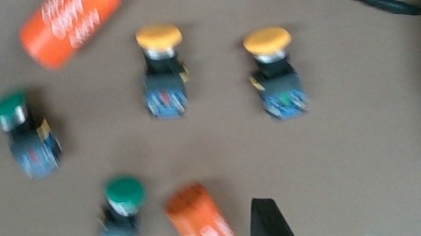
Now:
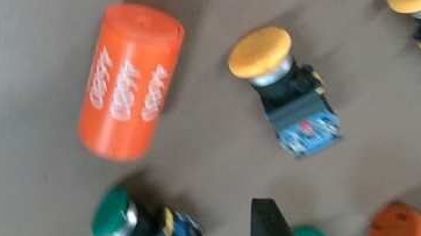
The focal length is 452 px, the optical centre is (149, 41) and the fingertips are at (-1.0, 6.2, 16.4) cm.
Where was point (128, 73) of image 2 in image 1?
[76, 6]
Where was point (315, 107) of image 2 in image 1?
[176, 85]
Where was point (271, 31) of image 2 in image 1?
[171, 26]
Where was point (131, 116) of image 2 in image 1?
[64, 37]
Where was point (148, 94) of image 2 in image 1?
[81, 29]
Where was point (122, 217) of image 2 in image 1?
[14, 112]
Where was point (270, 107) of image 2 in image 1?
[149, 74]
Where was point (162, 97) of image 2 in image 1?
[88, 35]
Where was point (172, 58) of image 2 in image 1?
[106, 14]
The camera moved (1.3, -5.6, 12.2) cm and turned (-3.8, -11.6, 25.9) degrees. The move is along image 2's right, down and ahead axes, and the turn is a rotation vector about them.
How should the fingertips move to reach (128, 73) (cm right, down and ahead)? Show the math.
In image 1: (76, 6)
Lens distortion: small
With the camera's turn undone = (76, 6) rotated by (3.8, 11.6, -25.9) degrees = (150, -8)
Disparity in y = -8 - 73 = -81 px
Pixels from centre = -8 - 41 = -49 px
Depth = (focal length × move down - pixels from centre × move ahead) / disparity = (452 × (-5.6) - (-49) × 12.2) / (-81) = (-2531.2 - (-597.8)) / (-81) = -1933.4 / (-81) = 23.9 cm
Right of the camera = (x - centre x) × depth / focal length = (128 - 149) × 23.9 / 452 = -1.1 cm
Down from the camera = (y - centre y) × depth / focal length = (73 - 41) × 23.9 / 452 = 1.7 cm
Offset = (right, down, depth) - fingertips = (-1.1, 1.7, 23.9) - (-1.0, 6.2, 16.4) = (-0.1, -4.5, 7.5) cm
Between the fingers? no
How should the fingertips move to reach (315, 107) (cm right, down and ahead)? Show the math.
In image 1: (176, 85)
Lens distortion: small
With the camera's turn undone = (176, 85) rotated by (3.8, 11.6, -25.9) degrees = (277, 19)
Disparity in y = 19 - 107 = -88 px
Pixels from centre = 19 - 41 = -22 px
Depth = (focal length × move down - pixels from centre × move ahead) / disparity = (452 × (-5.6) - (-22) × 12.2) / (-88) = (-2531.2 - (-268.4)) / (-88) = -2262.8 / (-88) = 25.7 cm
Right of the camera = (x - centre x) × depth / focal length = (315 - 149) × 25.7 / 452 = 9.4 cm
Down from the camera = (y - centre y) × depth / focal length = (107 - 41) × 25.7 / 452 = 3.8 cm
Offset = (right, down, depth) - fingertips = (9.4, 3.8, 25.7) - (-1.0, 6.2, 16.4) = (10.4, -2.4, 9.3) cm
Between the fingers? no
